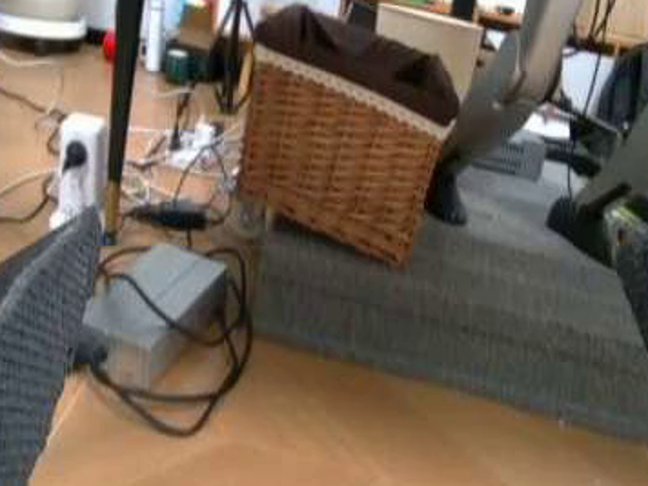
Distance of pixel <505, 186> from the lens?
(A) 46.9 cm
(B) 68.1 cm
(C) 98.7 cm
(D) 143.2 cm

D

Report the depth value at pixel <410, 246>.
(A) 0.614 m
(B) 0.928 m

B

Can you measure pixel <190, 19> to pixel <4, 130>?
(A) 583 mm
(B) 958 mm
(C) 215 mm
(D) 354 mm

B

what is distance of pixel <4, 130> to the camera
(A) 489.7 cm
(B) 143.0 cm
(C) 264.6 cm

B

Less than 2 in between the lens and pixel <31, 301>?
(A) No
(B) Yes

A

